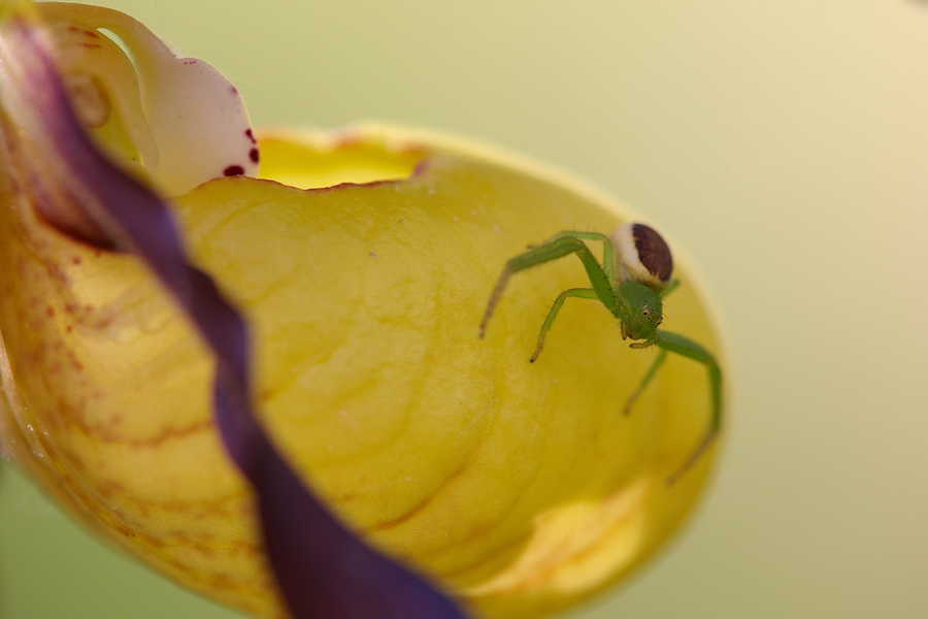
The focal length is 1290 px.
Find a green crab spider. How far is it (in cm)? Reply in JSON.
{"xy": [626, 301], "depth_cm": 5.6}
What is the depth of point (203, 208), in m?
0.047
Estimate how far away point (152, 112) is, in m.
0.052
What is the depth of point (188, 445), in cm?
4.6
